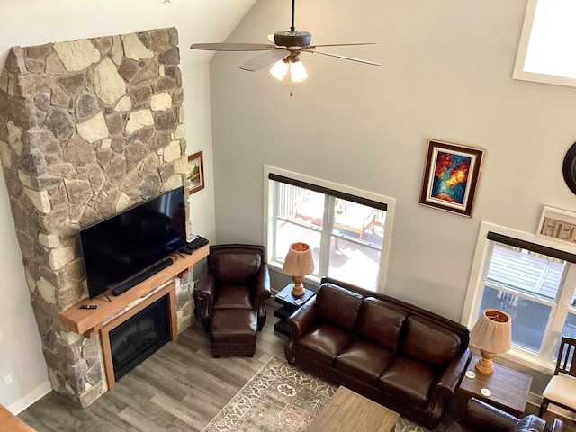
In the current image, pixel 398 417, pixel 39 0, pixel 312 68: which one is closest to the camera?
pixel 39 0

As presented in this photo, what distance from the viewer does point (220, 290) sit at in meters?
6.64

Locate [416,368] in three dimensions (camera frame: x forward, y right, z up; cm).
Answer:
(546, 136, -161)

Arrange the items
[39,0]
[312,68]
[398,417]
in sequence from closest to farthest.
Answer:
1. [39,0]
2. [398,417]
3. [312,68]

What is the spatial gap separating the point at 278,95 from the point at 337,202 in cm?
145

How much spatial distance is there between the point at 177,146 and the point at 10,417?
3090mm

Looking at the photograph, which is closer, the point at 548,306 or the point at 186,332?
the point at 548,306

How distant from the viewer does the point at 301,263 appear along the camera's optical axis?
6.19 m

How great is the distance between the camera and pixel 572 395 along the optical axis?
4.85 meters

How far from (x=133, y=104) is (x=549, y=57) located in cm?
392

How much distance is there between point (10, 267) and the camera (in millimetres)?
4871

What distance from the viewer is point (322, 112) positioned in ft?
19.1

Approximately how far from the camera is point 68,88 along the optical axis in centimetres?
447

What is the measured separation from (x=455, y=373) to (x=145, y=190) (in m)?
3.73

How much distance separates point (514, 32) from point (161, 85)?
342cm

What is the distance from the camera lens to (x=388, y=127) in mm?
5434

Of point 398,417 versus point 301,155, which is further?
point 301,155

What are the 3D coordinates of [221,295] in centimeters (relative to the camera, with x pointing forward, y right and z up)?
(652, -84, -101)

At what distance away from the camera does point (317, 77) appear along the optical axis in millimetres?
5727

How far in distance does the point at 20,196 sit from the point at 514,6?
4.62m

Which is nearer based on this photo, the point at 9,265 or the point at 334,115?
the point at 9,265

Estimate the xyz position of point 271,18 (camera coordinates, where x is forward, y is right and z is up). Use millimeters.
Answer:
(5758, -186, 2204)

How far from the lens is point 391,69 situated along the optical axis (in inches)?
206
